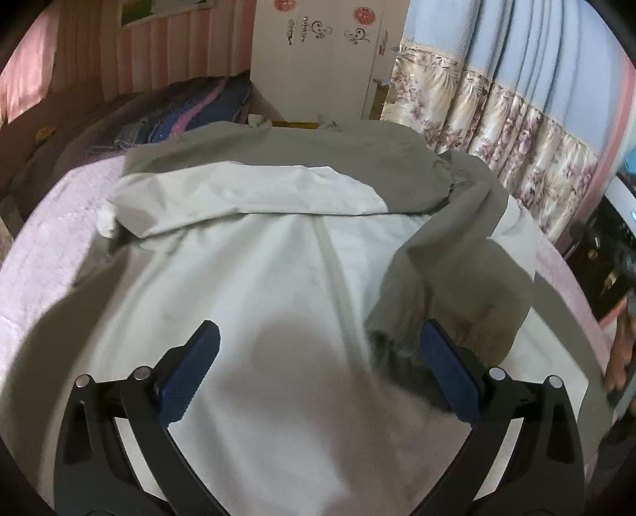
[INFO] the jacket located at column 258, row 286/the spot at pixel column 137, row 110 farther from lens: The spot at pixel column 137, row 110.
[INFO] Euclidean the spot at pixel column 137, row 110–the jacket located at column 258, row 286: 198 centimetres.
[INFO] the spot at pixel column 282, row 206 range from camera: 24 centimetres.
[INFO] range to the spot at pixel column 290, row 84: 201 centimetres.
[INFO] the spot at pixel column 303, row 389 distance from the spot at pixel column 182, row 322: 9 centimetres.
